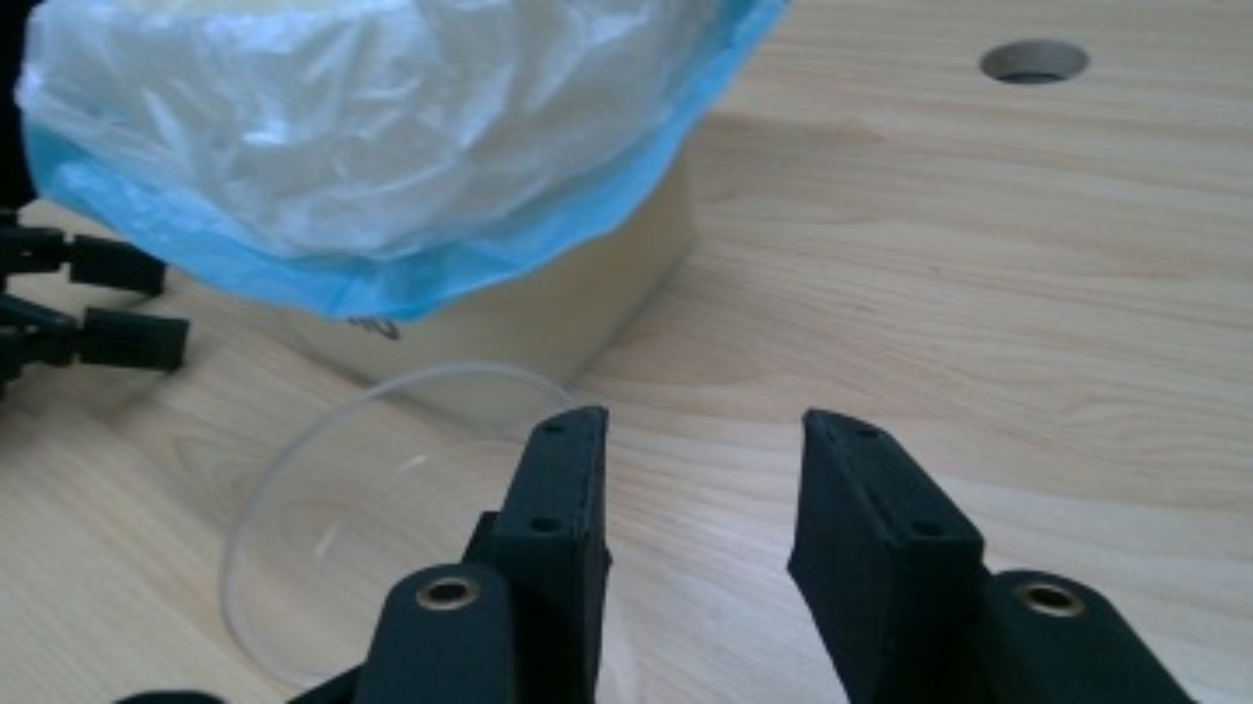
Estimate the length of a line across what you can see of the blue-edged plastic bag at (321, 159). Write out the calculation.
Physical span ≈ 20.0 cm
Edges: (29, 159), (670, 159)
Apparent span = 670 − 29 = 641 px
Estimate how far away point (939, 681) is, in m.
0.077
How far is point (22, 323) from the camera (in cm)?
29.3
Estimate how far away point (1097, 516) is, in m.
0.211
